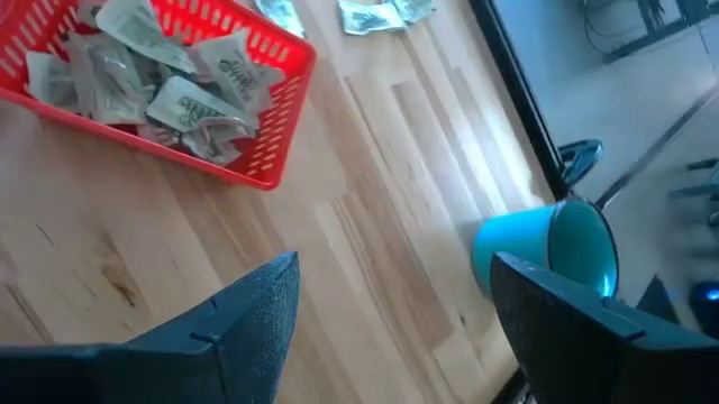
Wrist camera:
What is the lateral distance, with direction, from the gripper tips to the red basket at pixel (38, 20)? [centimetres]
18.9 to the left
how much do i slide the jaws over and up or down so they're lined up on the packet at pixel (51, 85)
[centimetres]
19.1 to the left / 4.6 up
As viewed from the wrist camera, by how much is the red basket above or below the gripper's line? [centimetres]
7.9 up
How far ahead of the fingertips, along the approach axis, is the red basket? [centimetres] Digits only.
12.3
